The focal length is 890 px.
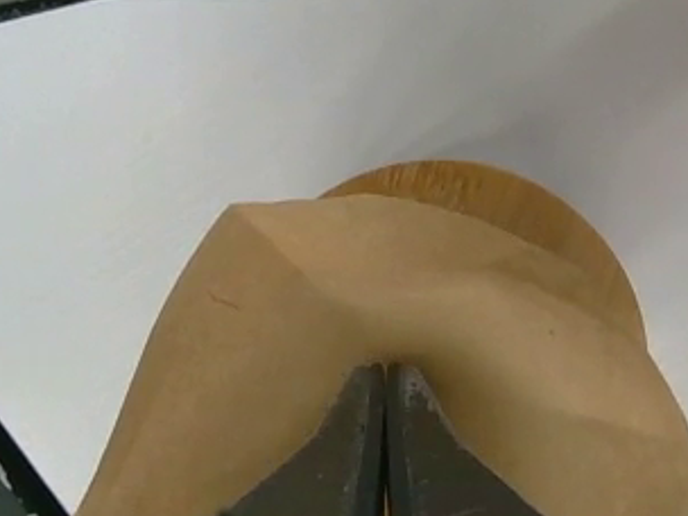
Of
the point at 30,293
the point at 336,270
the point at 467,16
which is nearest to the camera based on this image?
the point at 336,270

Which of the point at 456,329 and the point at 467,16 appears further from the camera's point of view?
the point at 467,16

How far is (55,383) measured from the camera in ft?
1.278

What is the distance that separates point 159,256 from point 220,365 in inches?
9.24

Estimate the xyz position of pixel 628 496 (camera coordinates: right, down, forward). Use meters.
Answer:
(0.051, 0.042, 0.154)

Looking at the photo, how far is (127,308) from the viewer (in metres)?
0.381

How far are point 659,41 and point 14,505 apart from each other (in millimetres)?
336

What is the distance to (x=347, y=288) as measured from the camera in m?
0.149

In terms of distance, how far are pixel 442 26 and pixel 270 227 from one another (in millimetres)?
216

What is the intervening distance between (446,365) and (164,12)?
0.258 meters

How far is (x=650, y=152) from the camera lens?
342 mm

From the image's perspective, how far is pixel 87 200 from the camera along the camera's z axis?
1.240 feet

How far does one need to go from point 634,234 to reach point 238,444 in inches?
9.58

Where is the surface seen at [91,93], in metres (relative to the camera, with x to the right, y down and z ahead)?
(-0.104, -0.068, 0.372)

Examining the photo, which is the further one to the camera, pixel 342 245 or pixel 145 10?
pixel 145 10

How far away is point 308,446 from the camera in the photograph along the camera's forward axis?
0.102m

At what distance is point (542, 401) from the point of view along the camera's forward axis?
155 mm

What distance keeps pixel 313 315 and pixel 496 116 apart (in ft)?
0.726

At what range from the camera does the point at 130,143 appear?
1.222 ft

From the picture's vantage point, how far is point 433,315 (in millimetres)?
152

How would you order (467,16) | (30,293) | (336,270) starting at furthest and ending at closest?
1. (30,293)
2. (467,16)
3. (336,270)

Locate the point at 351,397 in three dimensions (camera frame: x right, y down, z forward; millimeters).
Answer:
(1, 19, 119)
